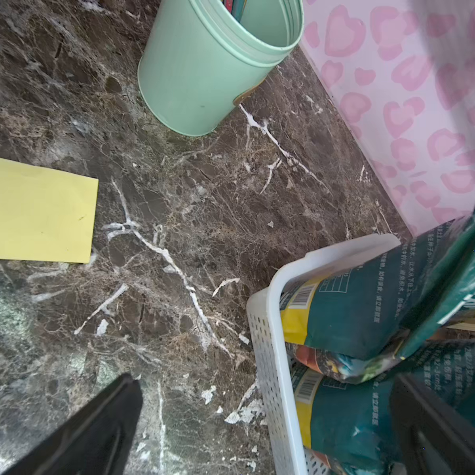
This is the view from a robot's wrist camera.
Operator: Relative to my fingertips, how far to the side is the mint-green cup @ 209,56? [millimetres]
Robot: 46 millimetres to the left
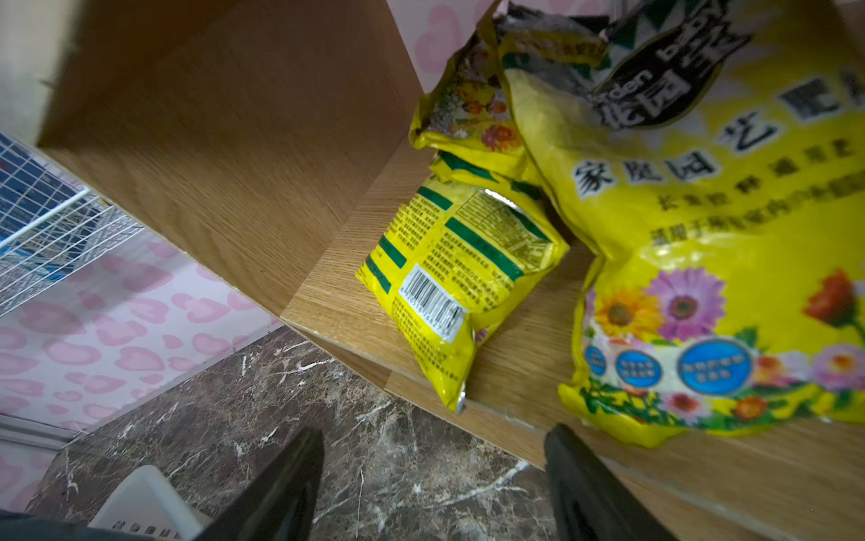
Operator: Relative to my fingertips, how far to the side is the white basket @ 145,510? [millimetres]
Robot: 283 millimetres to the left
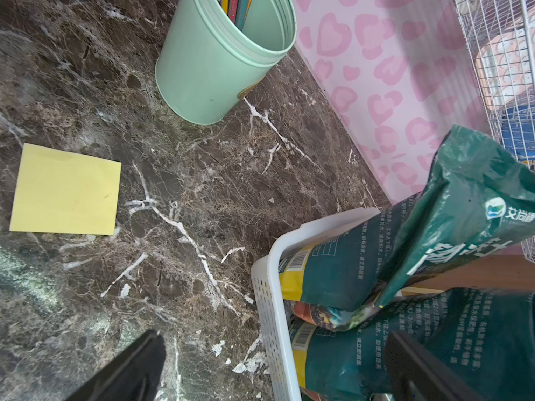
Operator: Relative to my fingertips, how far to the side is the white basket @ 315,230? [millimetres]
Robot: 52 millimetres to the right
